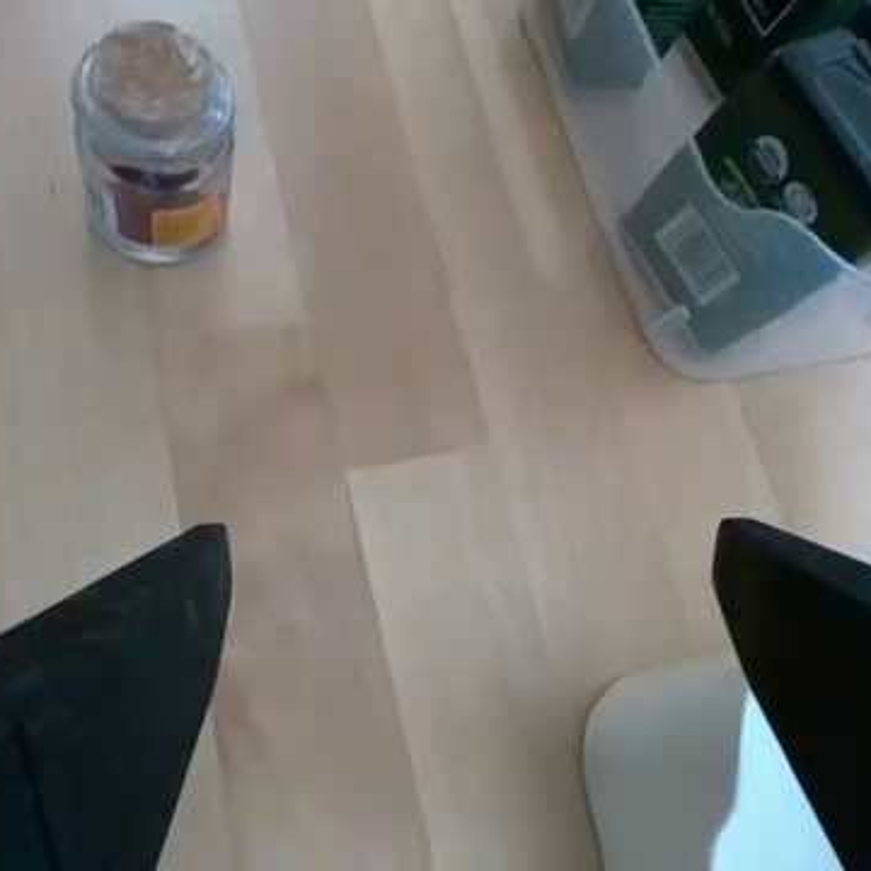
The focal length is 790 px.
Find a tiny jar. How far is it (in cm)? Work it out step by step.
Pixel: (153, 83)
Edge pixels: (78, 142), (233, 142)
Apparent span = 233 - 78 = 155 px
Actual span ≈ 3.8 cm
Distance = focal length × actual span / apparent span = 790 × 3.8 / 155 = 19.4 cm
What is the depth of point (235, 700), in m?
0.201
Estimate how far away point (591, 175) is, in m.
0.282
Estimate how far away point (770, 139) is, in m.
0.214
